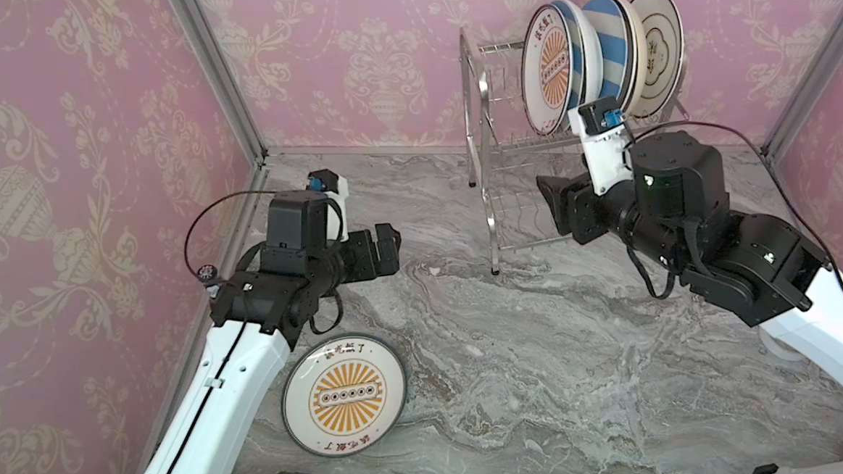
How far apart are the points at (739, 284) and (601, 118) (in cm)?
19.4
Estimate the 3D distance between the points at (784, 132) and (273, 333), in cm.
113.9
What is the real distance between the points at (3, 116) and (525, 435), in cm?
80.7
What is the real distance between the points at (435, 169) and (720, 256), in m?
0.832
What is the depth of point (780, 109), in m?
1.170
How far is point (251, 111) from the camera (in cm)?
119.5
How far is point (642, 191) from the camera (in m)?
0.459
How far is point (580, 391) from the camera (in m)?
0.885
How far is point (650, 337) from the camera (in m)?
0.951
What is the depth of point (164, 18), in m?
0.936
